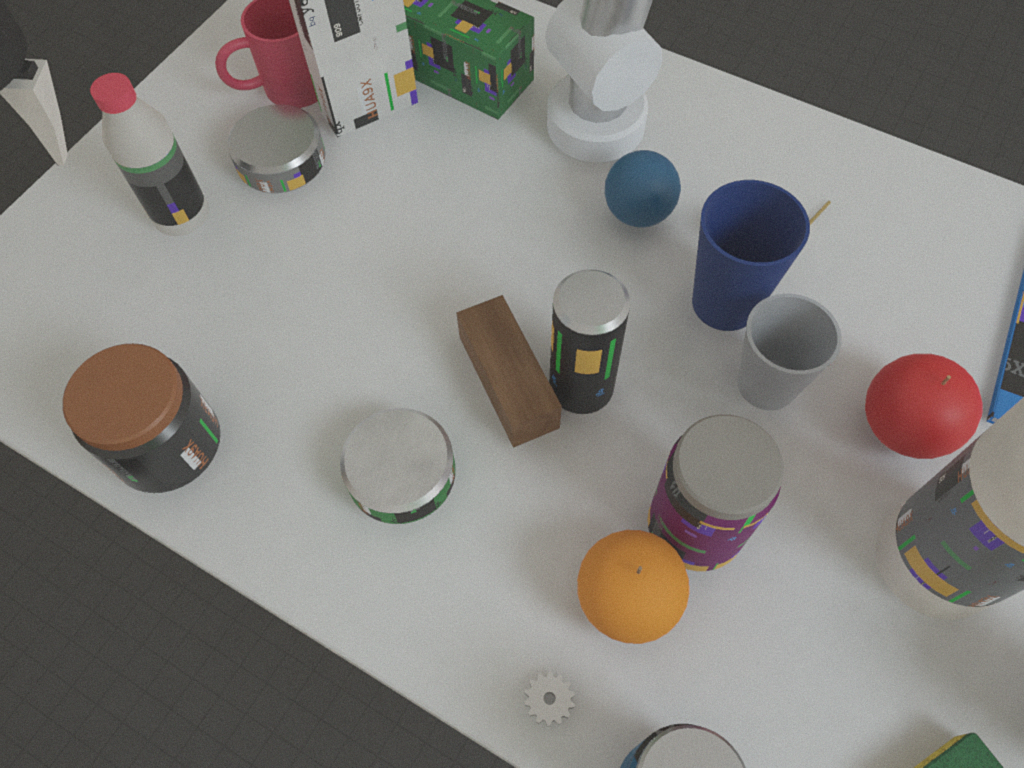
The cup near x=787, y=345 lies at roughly 695 mm from the camera.
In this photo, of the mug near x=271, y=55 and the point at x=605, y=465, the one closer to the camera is the point at x=605, y=465.
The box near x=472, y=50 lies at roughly 789 mm from the camera.
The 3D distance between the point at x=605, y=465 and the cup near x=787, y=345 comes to 176 mm.
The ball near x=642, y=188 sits 731 mm from the camera.
